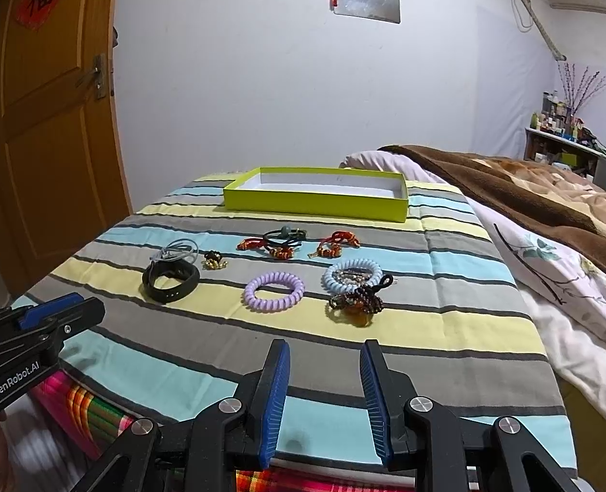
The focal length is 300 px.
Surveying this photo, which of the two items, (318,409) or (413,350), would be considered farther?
(413,350)

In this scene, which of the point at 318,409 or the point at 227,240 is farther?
the point at 227,240

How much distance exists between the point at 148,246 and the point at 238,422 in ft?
1.159

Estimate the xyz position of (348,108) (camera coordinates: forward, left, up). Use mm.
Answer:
(1440, -226, 736)

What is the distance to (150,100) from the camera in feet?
3.833

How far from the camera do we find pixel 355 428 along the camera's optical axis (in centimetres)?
14.2

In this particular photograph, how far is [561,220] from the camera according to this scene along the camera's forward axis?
0.516m

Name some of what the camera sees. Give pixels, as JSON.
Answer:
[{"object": "lime green tray", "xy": [318, 193]}, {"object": "purple coil ring", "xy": [274, 290]}, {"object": "wooden door", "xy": [46, 125]}, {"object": "light blue coil ring", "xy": [352, 274]}, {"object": "brown blanket", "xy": [590, 212]}, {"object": "black wristband", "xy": [171, 280]}]

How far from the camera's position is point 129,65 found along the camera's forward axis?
1.050 m

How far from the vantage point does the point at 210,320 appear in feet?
0.762

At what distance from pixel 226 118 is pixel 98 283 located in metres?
1.231

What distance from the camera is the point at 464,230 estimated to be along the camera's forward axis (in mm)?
360

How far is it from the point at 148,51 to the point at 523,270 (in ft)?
5.339

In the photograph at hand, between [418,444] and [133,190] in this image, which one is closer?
[418,444]

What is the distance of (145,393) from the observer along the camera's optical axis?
16.3 cm

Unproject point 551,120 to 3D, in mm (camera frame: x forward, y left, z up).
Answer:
(1638, -2012, 1122)

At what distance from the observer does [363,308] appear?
0.227 m

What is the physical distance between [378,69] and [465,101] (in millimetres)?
673
